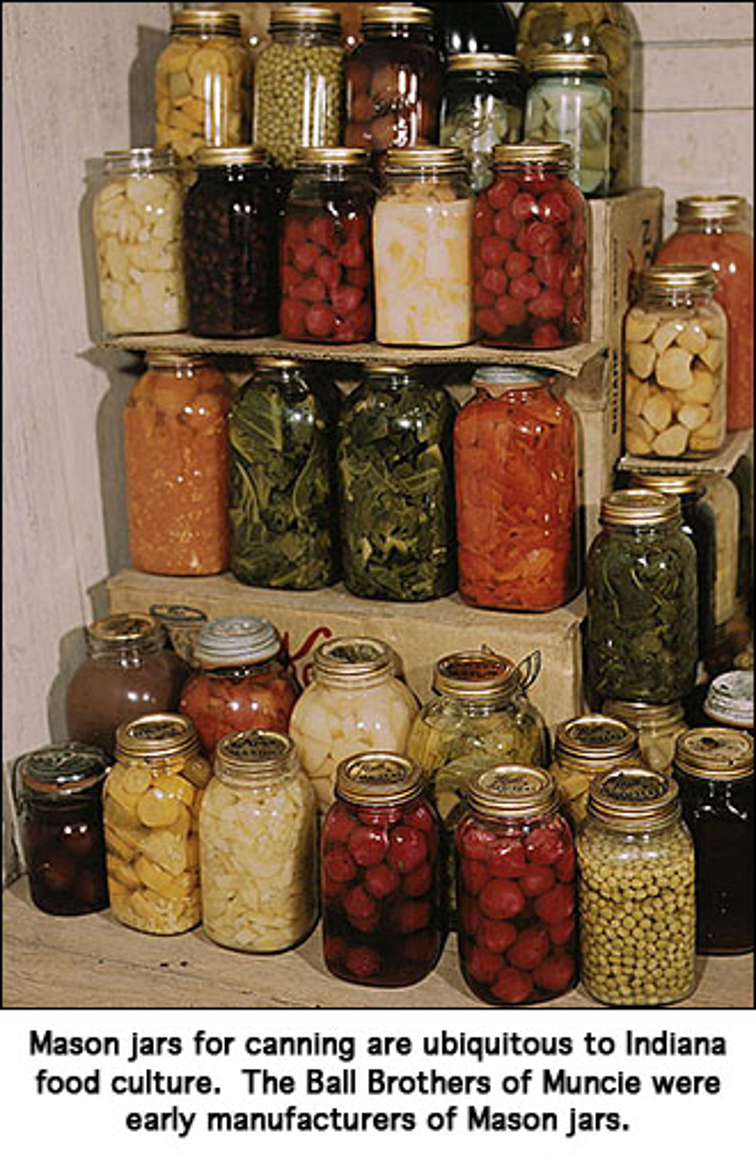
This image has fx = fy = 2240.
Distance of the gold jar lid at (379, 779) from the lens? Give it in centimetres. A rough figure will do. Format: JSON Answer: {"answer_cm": 167}
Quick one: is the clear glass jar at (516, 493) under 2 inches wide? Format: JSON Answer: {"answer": false}
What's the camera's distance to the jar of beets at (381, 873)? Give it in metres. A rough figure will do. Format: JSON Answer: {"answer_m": 1.66}
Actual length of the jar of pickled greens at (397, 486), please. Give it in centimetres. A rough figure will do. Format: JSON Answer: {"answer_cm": 19}
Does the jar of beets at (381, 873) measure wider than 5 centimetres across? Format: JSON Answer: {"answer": true}
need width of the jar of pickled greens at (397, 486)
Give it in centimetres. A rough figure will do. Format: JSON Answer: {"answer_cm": 9}
